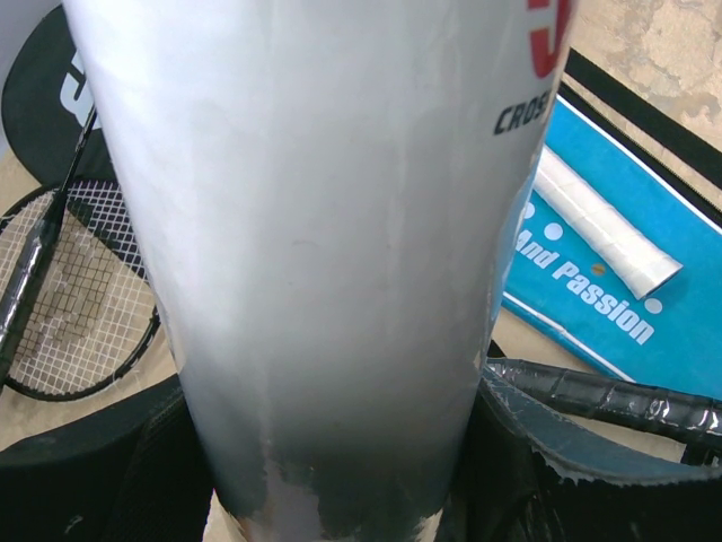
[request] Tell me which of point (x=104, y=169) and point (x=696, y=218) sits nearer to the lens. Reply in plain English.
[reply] Point (x=696, y=218) sits closer.
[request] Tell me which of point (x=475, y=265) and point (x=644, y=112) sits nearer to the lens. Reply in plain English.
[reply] Point (x=475, y=265) sits closer.
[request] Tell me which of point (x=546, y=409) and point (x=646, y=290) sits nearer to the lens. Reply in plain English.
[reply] Point (x=546, y=409) sits closer.
